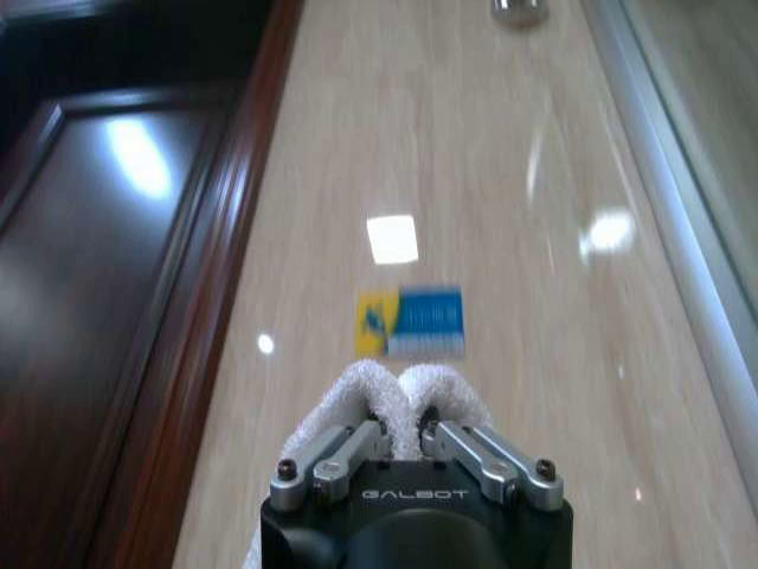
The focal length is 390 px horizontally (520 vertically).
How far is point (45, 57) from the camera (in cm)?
87.3
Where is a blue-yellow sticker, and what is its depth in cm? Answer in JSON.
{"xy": [406, 323], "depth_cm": 36.6}
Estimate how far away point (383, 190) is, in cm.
44.8
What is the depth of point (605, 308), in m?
0.342
